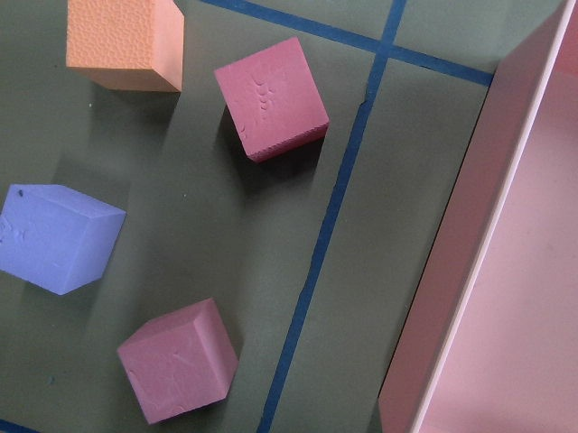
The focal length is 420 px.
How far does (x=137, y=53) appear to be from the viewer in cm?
27.6

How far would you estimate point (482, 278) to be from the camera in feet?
1.10

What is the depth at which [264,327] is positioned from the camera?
1.134 feet

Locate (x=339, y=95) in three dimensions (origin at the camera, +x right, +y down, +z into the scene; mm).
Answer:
(39, -95, 332)

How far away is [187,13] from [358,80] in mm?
146

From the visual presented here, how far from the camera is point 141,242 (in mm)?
345

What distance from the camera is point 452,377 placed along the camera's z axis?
341mm

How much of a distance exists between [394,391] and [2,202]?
349 millimetres

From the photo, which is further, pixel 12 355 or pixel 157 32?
pixel 12 355

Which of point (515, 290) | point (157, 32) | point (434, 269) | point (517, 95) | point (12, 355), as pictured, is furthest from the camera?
point (12, 355)

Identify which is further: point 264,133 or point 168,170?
point 168,170

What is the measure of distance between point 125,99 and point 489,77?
29.0 centimetres

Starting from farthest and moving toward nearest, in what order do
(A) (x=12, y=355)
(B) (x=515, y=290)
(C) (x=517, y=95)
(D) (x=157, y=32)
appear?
(A) (x=12, y=355) > (B) (x=515, y=290) > (D) (x=157, y=32) > (C) (x=517, y=95)

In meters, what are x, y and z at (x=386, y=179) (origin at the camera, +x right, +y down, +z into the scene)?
(0.077, -0.029, 0.334)

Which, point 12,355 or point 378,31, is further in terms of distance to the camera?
point 12,355

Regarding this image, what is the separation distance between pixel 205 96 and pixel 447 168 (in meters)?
0.20

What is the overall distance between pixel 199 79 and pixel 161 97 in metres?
0.03

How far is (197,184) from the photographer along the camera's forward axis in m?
0.34

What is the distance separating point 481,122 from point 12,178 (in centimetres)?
37.9

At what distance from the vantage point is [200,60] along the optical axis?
1.096 feet

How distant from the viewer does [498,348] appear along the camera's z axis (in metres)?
0.34

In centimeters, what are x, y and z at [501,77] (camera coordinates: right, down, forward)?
(15.4, -10.1, 30.4)

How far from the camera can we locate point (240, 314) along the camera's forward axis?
346 mm
